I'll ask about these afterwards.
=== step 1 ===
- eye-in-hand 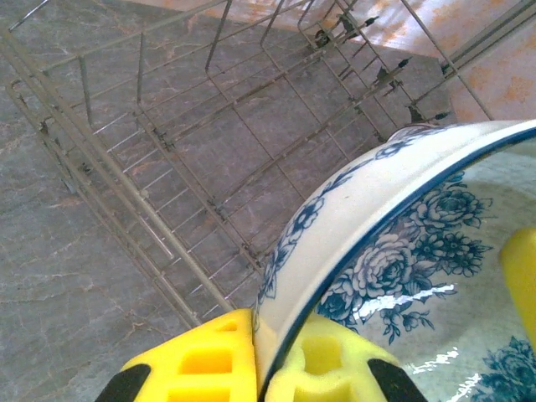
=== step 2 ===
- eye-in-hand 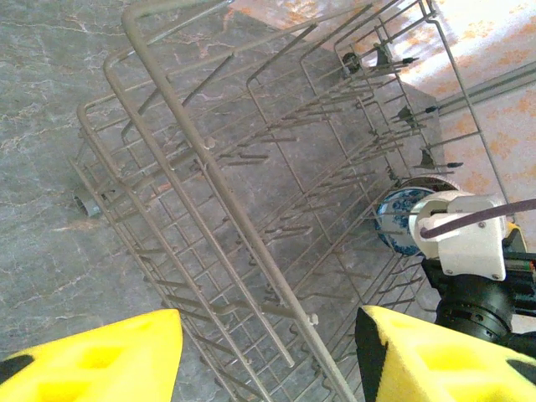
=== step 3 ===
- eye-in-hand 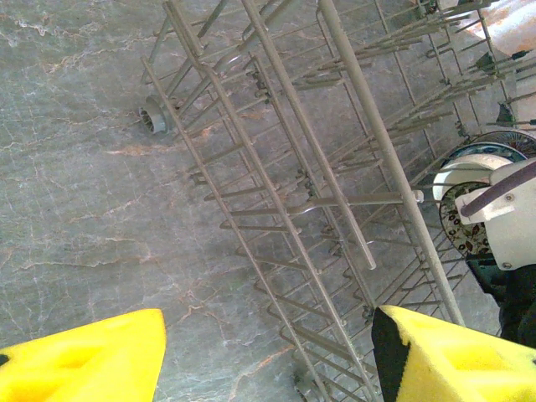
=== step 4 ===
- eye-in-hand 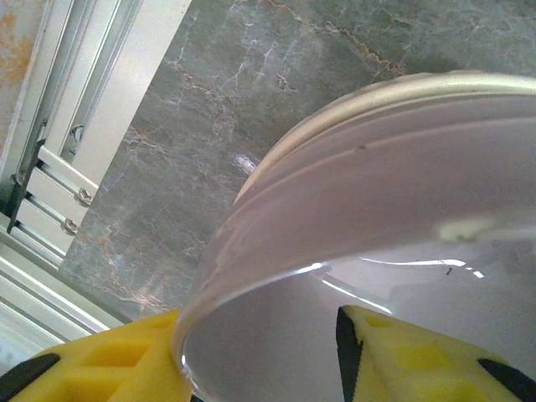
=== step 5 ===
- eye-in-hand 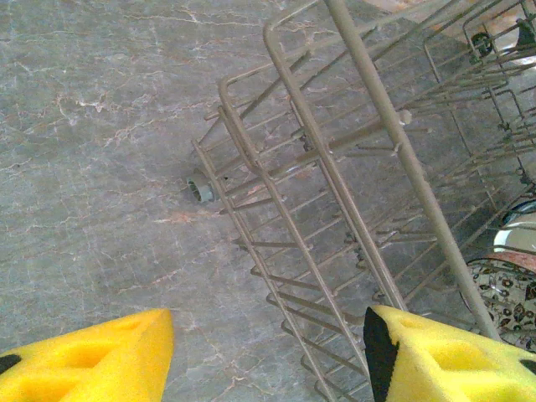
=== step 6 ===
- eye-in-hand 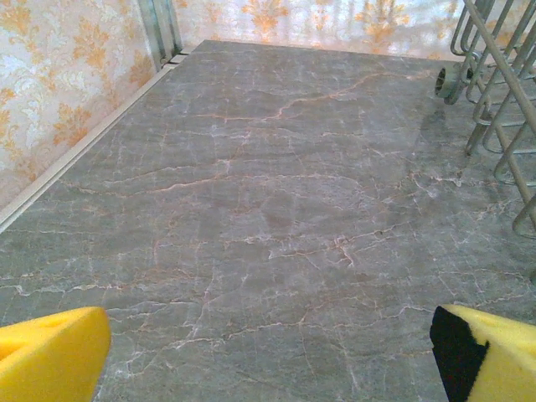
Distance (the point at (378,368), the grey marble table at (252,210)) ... 12.0 cm
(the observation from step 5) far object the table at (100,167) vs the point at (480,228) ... the point at (480,228)
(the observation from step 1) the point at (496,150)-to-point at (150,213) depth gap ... 11.6 cm
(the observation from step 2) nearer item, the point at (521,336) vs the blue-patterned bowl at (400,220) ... the point at (521,336)
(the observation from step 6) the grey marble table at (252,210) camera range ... 22.7 cm
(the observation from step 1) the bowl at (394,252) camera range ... 12.5 cm
